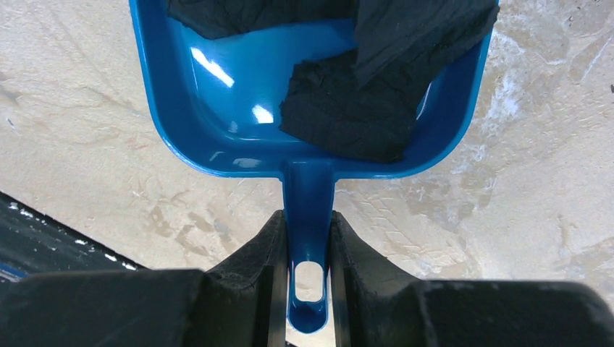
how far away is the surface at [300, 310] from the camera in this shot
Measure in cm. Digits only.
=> 14.0
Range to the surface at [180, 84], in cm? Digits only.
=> 12.4
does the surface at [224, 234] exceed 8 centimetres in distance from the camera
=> Yes.
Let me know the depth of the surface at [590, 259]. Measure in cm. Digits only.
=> 21.6
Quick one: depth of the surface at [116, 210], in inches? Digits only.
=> 7.5
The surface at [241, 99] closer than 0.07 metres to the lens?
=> No.
